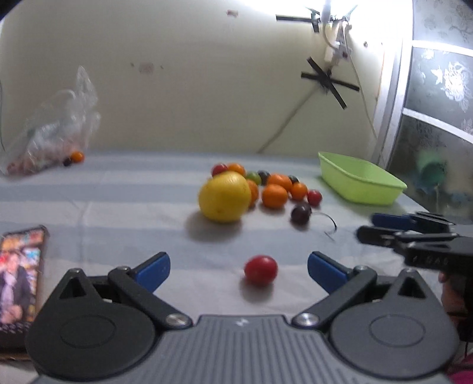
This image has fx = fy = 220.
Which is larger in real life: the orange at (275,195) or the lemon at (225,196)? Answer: the lemon
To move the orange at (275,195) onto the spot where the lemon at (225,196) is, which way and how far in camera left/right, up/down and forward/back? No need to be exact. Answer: left by 64mm; down by 4mm; back by 63mm
